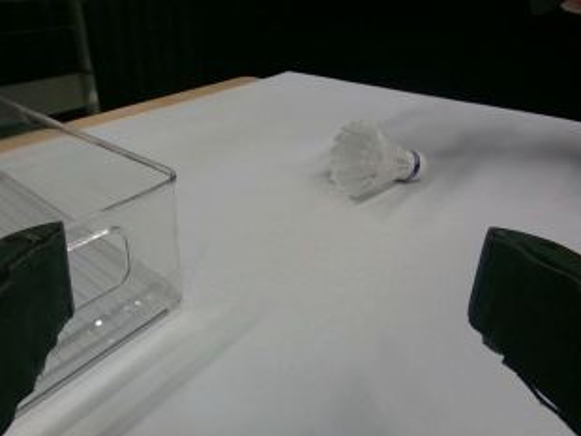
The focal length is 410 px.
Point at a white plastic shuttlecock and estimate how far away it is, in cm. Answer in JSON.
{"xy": [372, 163], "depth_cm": 32.1}
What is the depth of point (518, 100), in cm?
63.0
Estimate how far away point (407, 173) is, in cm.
34.6
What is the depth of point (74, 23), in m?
1.56
